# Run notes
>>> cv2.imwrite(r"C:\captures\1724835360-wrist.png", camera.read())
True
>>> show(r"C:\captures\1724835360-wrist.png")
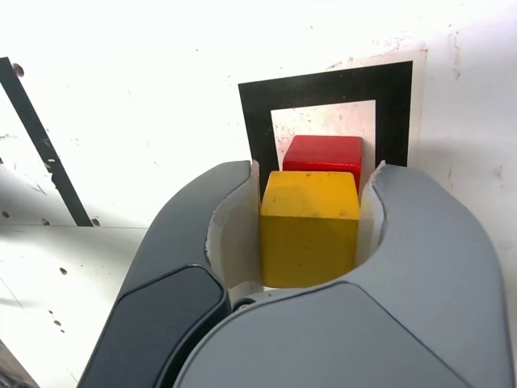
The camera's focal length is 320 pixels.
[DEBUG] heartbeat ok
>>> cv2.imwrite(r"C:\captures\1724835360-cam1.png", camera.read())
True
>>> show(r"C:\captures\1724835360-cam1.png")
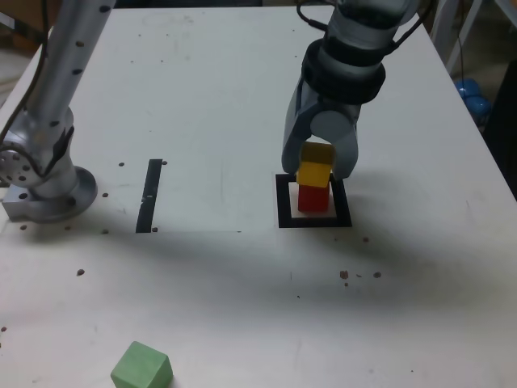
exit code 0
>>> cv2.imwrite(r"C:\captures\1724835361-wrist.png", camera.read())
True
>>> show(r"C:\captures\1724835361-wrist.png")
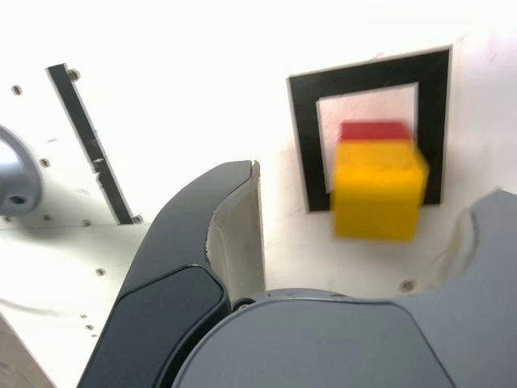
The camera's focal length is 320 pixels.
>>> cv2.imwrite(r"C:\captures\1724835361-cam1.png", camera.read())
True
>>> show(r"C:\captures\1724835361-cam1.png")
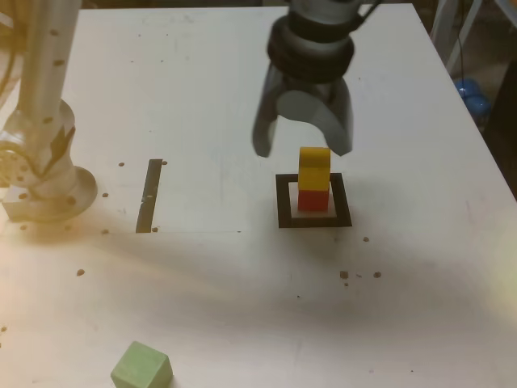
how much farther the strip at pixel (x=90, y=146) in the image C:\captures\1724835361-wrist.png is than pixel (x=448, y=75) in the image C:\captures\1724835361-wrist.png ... 8.8 centimetres
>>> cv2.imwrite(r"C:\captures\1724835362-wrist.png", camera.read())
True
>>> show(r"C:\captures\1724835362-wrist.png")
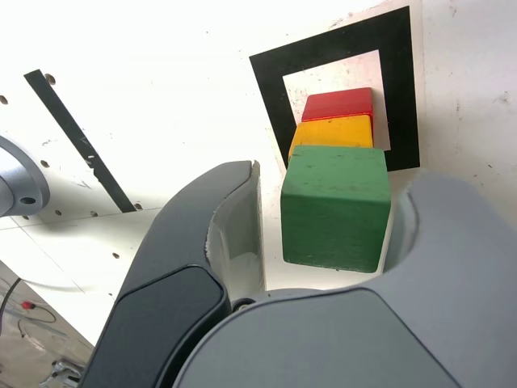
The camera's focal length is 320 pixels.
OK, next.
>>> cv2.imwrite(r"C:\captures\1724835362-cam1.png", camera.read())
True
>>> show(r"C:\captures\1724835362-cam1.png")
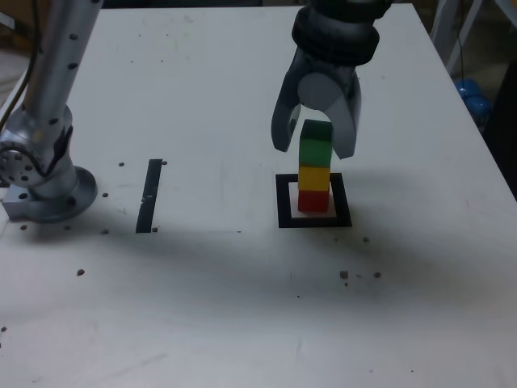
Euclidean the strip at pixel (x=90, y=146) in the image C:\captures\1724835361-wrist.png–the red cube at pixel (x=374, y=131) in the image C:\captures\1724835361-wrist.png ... 23.5 centimetres
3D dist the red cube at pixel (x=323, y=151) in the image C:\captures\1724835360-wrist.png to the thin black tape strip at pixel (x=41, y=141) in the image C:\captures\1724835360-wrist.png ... 23.4 centimetres
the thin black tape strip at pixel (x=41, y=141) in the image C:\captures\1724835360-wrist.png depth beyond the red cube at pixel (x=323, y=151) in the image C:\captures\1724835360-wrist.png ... 8.7 centimetres
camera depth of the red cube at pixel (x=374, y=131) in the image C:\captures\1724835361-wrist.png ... 19.4 centimetres
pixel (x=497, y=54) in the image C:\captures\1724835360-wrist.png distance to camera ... 15.2 centimetres
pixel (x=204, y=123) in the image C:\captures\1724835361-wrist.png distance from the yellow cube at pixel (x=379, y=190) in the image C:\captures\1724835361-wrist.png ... 14.7 centimetres
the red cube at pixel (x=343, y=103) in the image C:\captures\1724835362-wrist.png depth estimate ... 19.1 centimetres
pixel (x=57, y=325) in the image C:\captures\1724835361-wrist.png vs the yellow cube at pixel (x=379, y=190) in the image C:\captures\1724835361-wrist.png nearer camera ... The yellow cube at pixel (x=379, y=190) in the image C:\captures\1724835361-wrist.png
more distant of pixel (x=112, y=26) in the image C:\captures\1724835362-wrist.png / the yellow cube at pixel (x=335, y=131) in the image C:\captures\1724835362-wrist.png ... Pixel (x=112, y=26) in the image C:\captures\1724835362-wrist.png
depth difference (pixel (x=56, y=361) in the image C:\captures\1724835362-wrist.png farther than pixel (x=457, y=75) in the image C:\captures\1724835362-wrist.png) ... 273.1 centimetres
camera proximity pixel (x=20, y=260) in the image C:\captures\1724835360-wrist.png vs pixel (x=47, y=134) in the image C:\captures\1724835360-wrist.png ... Pixel (x=47, y=134) in the image C:\captures\1724835360-wrist.png
